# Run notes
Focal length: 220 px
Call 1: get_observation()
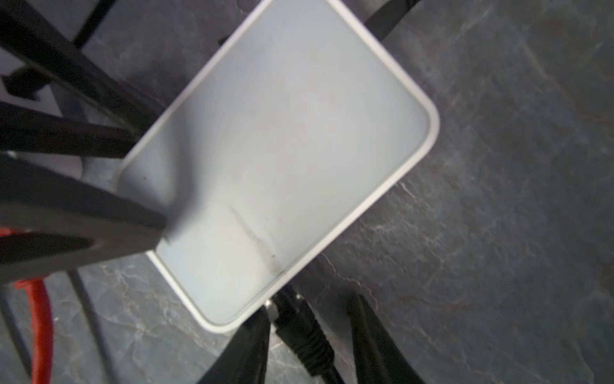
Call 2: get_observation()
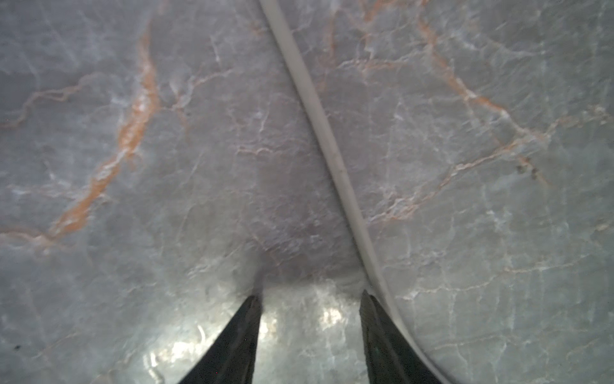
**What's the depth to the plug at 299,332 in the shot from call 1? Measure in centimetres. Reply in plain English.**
Approximately 8.7 centimeters.

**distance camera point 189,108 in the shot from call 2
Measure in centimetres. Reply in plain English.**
It's 8.0 centimeters away.

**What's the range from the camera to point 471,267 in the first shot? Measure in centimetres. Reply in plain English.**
Depth: 9.2 centimeters.

